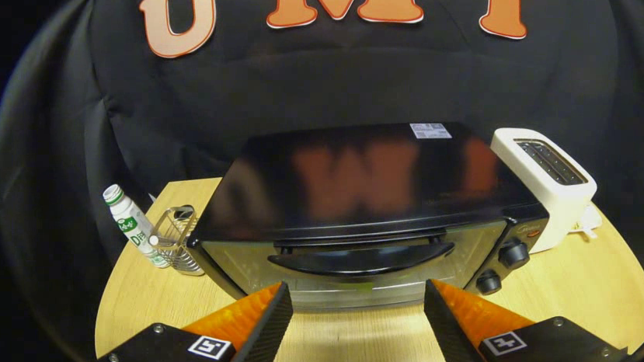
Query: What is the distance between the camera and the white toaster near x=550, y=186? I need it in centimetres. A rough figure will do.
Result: 22 cm.
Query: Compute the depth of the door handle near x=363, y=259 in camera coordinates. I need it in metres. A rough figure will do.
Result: 0.16 m.
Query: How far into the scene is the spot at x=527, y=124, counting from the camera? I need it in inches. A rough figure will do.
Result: 21 in.
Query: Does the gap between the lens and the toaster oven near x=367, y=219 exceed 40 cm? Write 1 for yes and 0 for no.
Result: 0
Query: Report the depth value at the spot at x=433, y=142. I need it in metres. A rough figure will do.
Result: 0.27 m.
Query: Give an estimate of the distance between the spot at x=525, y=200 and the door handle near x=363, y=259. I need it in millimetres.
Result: 155 mm.
